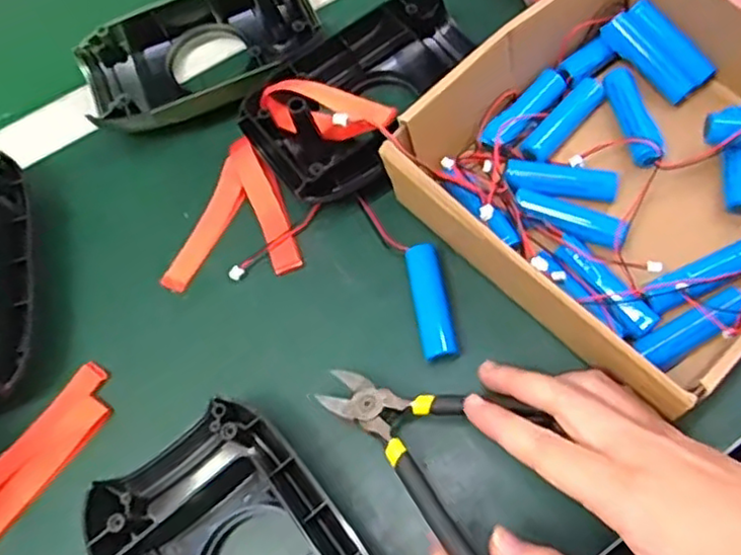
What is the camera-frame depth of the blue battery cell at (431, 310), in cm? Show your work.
Edge pixels: (418, 243), (442, 359)
Real span across the line of sight ≈ 6.6 cm
Span in pixels = sqrt((442 - 418)^2 + (359 - 243)^2) = 118 px
Focal length ≈ 680 px
Depth = focal length * real span / span in pixels = 680 * 6.6 / 118 = 38.0 cm
